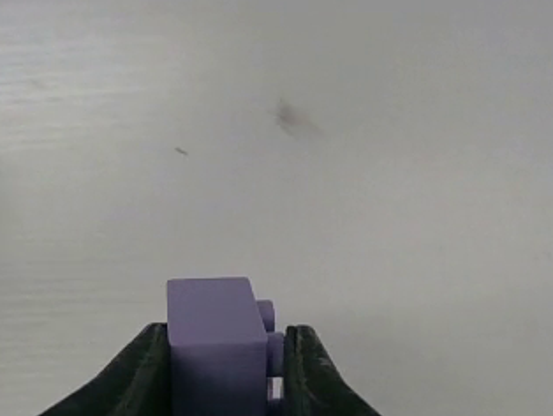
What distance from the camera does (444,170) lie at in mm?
322

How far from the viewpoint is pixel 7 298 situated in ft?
0.963

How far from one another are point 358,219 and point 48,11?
0.163m

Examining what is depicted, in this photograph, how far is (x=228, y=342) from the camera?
12.7cm

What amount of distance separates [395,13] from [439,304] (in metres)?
0.134

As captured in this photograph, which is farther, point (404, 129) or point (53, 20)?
point (404, 129)

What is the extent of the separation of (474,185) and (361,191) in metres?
0.053

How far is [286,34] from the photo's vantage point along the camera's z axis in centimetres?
31.3

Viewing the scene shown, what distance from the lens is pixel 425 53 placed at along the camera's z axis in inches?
12.65

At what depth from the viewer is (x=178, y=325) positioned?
13.3 centimetres

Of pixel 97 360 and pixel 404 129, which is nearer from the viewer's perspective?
pixel 97 360

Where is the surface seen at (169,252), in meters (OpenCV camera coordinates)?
(-0.047, 0.020, 0.303)

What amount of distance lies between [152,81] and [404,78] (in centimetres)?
11.3

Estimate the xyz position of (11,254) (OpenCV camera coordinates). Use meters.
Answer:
(-0.115, 0.020, 0.294)

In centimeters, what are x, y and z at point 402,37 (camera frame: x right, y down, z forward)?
(5.7, -7.6, 32.0)

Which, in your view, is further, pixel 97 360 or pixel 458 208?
pixel 458 208

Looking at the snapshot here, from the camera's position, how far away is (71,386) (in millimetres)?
296

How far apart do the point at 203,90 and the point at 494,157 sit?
137 mm

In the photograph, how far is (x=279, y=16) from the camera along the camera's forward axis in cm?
31.2

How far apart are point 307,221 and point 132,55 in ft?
0.346

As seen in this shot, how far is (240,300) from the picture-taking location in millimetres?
144
